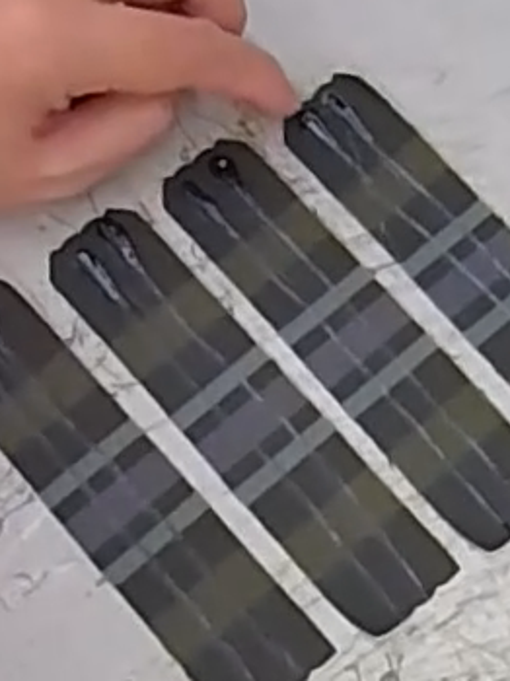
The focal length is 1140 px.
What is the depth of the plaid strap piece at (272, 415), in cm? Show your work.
Edges: (75, 234), (417, 607)
Actual size ≈ 13.8 cm
Size in pixels = √((417 - 75)² + (607 - 234)²) = 506 px
Distance = focal length × actual size / size in pixels = 1140 × 13.8 / 506 = 31.1 cm
